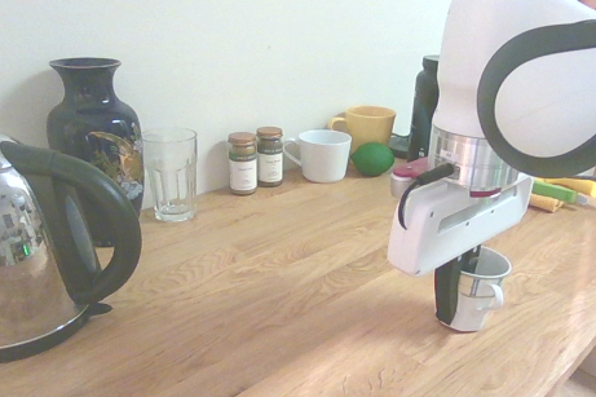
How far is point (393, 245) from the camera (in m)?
0.47
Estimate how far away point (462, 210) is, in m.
0.48
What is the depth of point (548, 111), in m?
0.31
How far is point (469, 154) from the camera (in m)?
0.45
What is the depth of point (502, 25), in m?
0.40
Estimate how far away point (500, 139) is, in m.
0.34
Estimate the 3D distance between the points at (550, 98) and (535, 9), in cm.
12.9
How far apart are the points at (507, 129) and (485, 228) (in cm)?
20.5
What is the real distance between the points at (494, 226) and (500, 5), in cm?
22.8
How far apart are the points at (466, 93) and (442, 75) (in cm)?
2.9
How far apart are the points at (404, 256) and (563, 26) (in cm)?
22.8
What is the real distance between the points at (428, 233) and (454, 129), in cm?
9.5
